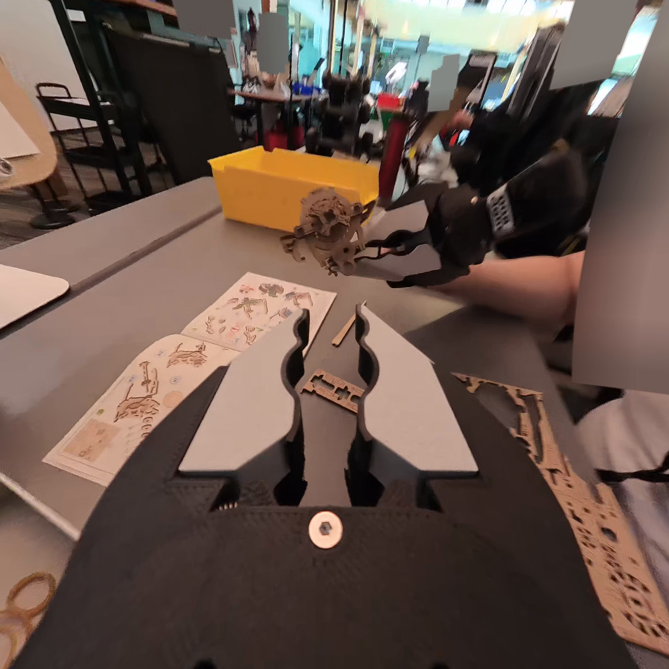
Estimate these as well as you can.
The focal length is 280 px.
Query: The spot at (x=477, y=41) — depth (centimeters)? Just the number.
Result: 455.9
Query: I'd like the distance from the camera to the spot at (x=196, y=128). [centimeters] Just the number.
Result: 93.0
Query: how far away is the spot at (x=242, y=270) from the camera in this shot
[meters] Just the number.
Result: 0.432
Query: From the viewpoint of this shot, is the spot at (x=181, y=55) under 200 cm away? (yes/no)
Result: yes
